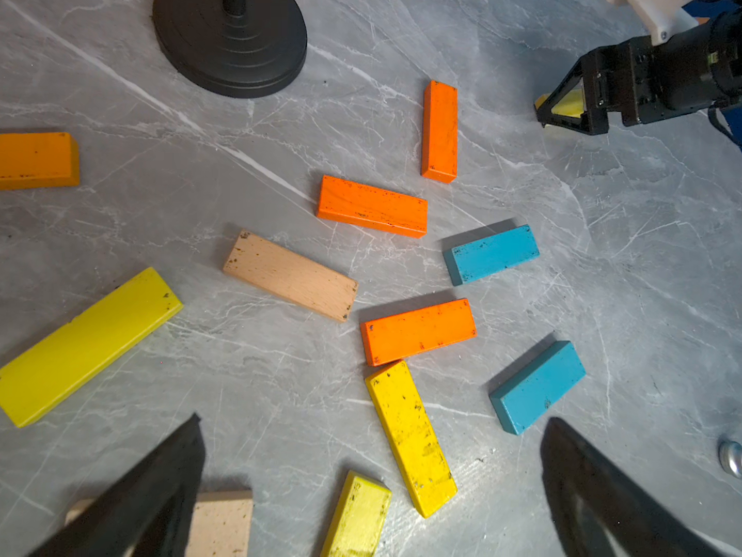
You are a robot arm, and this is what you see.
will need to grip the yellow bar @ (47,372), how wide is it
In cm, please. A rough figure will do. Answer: 3 cm
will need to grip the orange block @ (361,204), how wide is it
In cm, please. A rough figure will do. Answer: 3 cm
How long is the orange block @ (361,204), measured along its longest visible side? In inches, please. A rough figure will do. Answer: 3 in
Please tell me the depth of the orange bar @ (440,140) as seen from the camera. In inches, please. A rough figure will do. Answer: 12 in
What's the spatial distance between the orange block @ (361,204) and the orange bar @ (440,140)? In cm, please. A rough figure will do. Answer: 10 cm
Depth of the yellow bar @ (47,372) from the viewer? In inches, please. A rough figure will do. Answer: 7 in
